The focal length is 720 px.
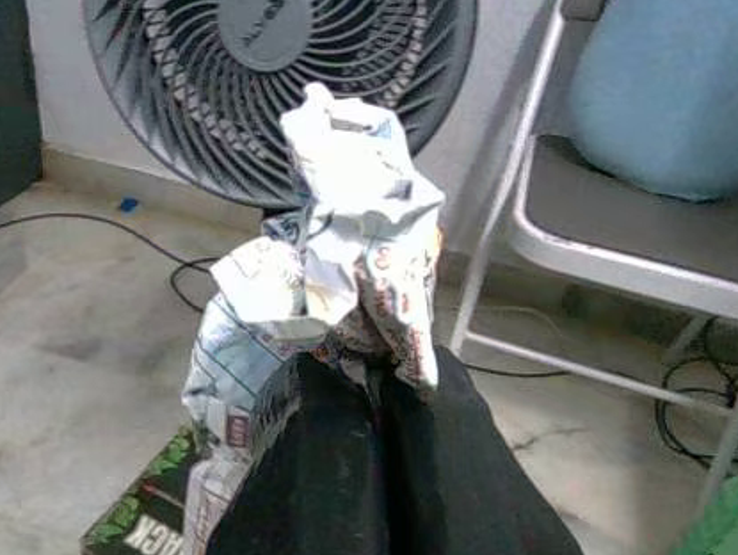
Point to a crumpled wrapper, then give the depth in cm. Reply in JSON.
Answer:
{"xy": [317, 253], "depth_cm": 7.4}

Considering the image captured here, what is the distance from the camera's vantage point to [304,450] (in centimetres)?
6.3

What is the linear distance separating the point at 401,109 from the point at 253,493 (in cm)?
43.3

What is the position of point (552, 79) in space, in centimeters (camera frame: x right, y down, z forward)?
(25.7, -27.9, 105.4)

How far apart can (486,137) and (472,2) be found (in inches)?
30.72

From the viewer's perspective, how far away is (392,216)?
74mm

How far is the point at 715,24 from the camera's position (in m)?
0.909

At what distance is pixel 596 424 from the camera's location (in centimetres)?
111.6

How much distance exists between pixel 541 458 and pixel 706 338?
43.3 centimetres

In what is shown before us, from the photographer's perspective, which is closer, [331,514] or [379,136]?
[331,514]

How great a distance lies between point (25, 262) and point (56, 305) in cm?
13.4

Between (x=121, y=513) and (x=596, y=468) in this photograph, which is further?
(x=596, y=468)

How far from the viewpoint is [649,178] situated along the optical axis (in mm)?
956

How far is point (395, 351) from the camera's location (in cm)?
7.4

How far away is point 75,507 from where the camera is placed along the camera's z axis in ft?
2.803

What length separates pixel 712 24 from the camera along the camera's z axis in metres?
0.910

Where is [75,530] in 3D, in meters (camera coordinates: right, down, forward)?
(-0.362, 0.313, 0.833)

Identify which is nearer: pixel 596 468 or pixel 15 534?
pixel 15 534
